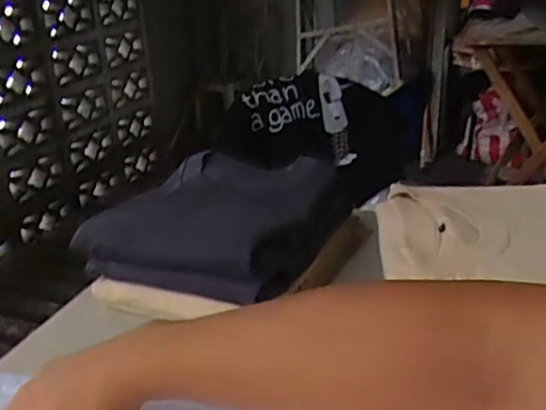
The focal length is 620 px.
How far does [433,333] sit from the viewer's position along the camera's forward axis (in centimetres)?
30.3

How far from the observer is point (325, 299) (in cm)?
34.1

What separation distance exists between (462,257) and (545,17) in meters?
1.507

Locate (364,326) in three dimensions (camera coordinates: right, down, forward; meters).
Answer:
(0.047, 0.063, 0.323)

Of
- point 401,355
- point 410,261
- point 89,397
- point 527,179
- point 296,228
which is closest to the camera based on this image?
point 401,355

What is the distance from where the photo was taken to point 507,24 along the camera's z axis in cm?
207.7

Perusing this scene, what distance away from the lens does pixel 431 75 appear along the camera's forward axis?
2.827m

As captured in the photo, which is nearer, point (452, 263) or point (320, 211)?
point (452, 263)

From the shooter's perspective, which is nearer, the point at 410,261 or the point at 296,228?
the point at 410,261

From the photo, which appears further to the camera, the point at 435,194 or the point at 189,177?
the point at 189,177

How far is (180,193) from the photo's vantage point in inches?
31.54

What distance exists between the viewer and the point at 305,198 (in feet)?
2.625

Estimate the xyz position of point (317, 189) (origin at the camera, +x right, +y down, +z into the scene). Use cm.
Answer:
(5.8, -2.0, 81.6)

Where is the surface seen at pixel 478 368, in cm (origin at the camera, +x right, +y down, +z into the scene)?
(9.5, 7.5, 29.1)

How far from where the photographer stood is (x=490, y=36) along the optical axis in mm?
2126

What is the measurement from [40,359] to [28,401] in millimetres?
337

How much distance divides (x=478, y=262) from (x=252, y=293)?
222 millimetres

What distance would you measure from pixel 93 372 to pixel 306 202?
1.458 ft

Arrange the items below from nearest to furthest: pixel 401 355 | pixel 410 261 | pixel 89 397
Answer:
pixel 401 355 < pixel 89 397 < pixel 410 261

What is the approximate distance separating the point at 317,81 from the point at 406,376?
1.321 m

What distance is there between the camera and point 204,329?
0.377m

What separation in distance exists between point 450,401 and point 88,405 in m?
0.224

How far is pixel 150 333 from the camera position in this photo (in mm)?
388
